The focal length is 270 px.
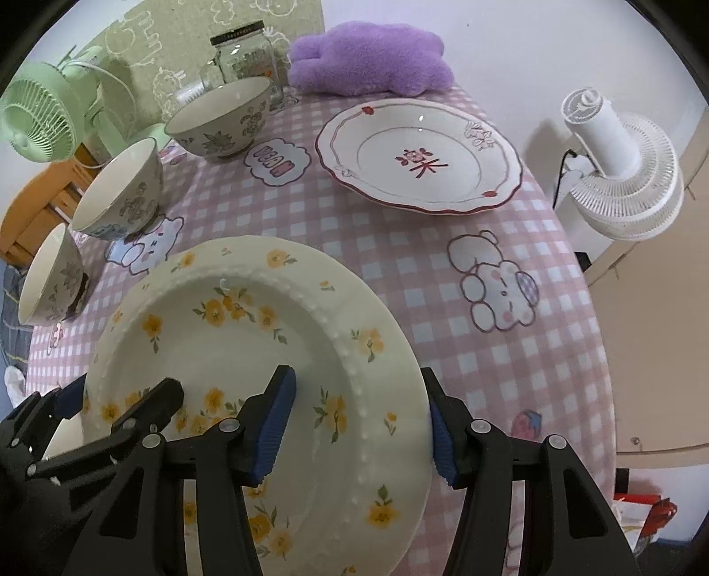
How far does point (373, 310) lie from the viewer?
0.107 m

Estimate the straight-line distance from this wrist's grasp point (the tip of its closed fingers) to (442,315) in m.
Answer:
0.073

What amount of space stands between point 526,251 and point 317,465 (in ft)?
0.668

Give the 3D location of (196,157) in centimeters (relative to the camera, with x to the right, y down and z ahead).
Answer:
(-19.9, -18.6, 27.0)

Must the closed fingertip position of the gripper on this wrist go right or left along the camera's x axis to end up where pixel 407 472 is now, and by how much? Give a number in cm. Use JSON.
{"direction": "right", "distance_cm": 1.8}

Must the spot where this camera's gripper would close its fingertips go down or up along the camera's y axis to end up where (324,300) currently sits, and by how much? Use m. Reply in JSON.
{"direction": "up", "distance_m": 0.038}

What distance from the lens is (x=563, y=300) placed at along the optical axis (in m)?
0.162

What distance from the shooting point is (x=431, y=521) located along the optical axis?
0.384 feet

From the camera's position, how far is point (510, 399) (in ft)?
0.464

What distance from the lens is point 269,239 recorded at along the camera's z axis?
133mm

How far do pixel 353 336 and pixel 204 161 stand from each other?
11.95 inches

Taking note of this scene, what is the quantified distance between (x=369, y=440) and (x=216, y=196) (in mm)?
252

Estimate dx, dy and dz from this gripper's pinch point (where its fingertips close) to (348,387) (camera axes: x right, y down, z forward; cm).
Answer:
(-0.3, -0.5, -3.1)

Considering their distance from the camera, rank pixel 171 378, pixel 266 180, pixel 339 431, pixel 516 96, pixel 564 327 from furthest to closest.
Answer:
pixel 516 96 > pixel 266 180 > pixel 564 327 > pixel 171 378 > pixel 339 431

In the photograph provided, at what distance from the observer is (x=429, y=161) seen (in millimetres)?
219

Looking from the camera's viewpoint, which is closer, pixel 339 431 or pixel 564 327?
pixel 339 431

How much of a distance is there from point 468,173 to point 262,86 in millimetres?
236

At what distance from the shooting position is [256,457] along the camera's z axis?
6.5 cm

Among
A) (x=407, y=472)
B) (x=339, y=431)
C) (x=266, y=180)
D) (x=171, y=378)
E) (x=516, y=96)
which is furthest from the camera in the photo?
(x=516, y=96)

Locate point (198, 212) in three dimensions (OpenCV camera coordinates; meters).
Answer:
(-0.149, -0.088, 0.224)

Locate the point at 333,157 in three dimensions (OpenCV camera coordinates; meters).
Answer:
(-0.015, -0.114, 0.191)

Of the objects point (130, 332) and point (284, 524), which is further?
point (130, 332)

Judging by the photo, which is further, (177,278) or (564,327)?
(564,327)

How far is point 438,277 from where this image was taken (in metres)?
0.178

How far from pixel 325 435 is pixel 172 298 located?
0.111m

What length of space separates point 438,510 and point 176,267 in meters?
0.209

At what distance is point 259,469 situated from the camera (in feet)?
0.208
